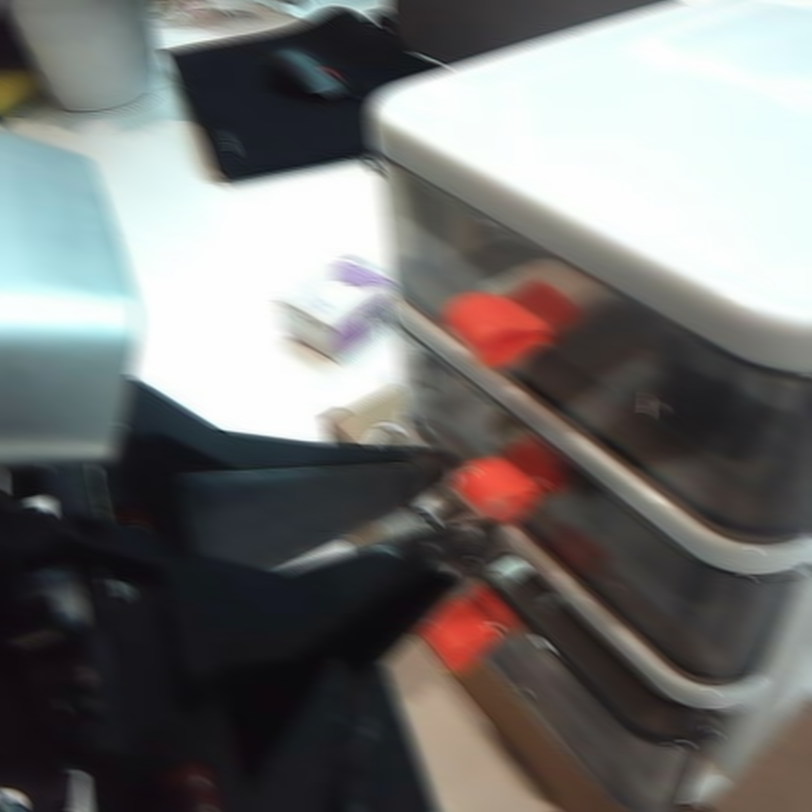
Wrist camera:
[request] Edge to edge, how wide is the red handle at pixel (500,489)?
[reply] 0.7 inches
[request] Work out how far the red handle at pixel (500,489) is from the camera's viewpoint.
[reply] 7.9 inches
